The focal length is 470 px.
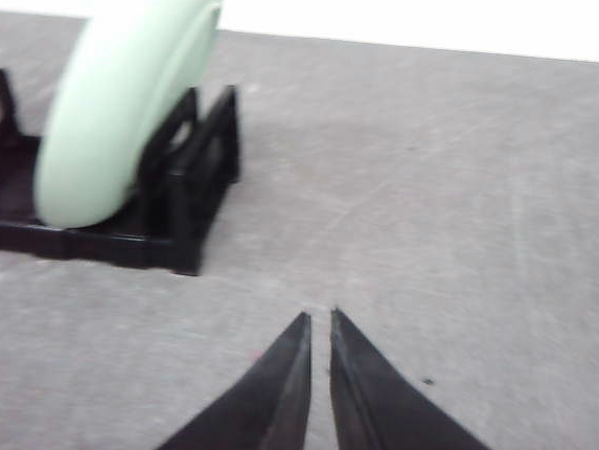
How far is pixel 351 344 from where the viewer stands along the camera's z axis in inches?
4.10

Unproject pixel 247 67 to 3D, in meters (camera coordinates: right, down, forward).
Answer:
(-0.063, -0.190, 0.571)

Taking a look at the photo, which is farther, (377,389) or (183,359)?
(183,359)

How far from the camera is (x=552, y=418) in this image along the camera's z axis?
0.236 meters

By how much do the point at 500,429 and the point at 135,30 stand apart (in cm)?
25.0

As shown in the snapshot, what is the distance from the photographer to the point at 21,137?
1.264 ft

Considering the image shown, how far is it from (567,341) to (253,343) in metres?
0.182

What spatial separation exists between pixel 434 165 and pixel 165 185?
0.775 feet

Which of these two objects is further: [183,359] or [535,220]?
[535,220]

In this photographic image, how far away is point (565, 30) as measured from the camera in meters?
0.621

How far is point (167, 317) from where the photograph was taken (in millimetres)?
278

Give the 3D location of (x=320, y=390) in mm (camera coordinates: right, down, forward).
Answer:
(11, 85, 244)

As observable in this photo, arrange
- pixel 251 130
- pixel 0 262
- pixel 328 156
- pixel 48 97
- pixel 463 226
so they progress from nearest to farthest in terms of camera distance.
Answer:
1. pixel 0 262
2. pixel 463 226
3. pixel 328 156
4. pixel 251 130
5. pixel 48 97

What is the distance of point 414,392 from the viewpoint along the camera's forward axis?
0.275ft

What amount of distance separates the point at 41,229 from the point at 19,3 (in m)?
0.554

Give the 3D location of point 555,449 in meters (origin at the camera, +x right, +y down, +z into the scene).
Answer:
(0.122, 0.107, 0.223)

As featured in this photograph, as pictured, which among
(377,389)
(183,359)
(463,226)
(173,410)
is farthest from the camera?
(463,226)

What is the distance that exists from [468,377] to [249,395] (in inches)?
7.96

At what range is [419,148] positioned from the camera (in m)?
0.440

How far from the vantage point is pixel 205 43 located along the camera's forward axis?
0.295 m

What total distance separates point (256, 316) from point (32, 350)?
0.118 metres

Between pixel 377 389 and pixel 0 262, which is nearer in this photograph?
pixel 377 389

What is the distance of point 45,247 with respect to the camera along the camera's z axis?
0.308 m
